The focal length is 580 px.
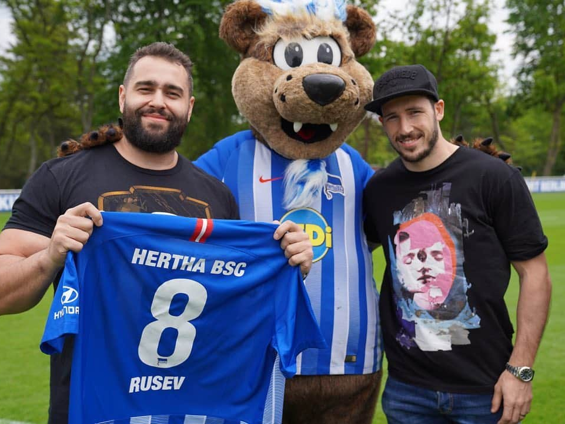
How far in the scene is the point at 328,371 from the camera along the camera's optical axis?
3101mm

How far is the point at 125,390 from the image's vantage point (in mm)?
2337

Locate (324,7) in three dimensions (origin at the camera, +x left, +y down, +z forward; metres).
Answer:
(-0.26, -1.27, 3.61)

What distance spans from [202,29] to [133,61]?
69.5ft

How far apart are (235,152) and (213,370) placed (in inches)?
55.9

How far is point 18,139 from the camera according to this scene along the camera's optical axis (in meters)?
38.2

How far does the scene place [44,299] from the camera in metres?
8.35

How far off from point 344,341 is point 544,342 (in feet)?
12.4

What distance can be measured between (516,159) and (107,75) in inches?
1537

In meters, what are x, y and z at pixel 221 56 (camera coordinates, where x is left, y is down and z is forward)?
(2.49, -6.38, 23.87)

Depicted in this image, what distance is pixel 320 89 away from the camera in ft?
10.2

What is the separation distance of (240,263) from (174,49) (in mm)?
1076

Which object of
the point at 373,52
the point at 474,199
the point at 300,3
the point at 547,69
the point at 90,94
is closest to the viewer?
the point at 474,199

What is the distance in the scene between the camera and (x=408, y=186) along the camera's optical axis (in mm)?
2870

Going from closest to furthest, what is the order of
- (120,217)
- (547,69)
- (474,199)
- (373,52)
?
1. (120,217)
2. (474,199)
3. (373,52)
4. (547,69)

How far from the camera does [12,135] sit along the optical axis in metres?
34.3

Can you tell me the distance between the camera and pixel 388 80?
2.81 metres

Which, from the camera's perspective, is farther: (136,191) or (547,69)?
(547,69)

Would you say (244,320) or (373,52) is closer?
(244,320)

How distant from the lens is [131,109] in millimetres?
2583

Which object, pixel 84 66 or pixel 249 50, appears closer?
pixel 249 50

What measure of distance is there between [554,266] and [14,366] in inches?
334

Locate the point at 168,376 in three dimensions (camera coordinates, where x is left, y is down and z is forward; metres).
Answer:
(0.47, 0.68, 2.42)
